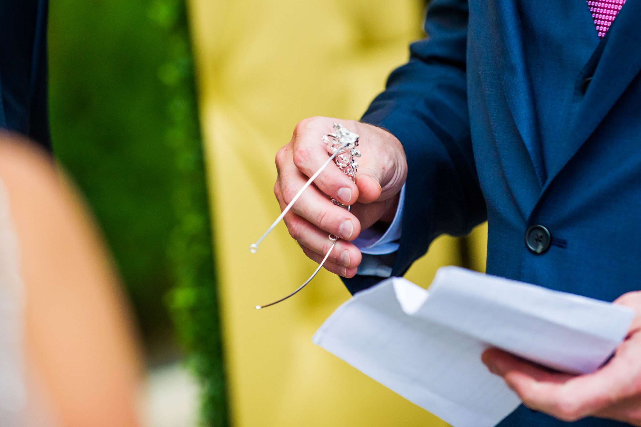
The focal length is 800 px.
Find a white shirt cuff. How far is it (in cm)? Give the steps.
Position in the image: (380, 244)
Opposite edges: (364, 275), (404, 185)
Apparent span = √((404 − 364)² + (275 − 185)²) = 98 px
Actual span ≈ 6.5 cm
Depth = focal length × actual span ÷ apparent span = 800 × 6.5 ÷ 98 = 53.1 cm
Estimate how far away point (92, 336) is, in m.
0.29
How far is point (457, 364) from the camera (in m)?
0.39
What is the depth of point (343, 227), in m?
0.44
